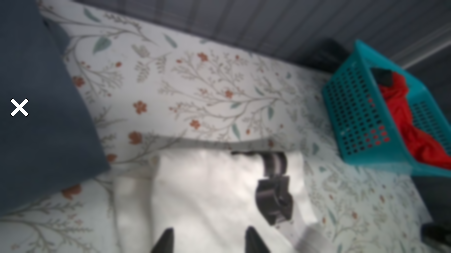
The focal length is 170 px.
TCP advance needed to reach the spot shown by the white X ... 78 mm
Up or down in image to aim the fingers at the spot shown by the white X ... up
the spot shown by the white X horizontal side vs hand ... left
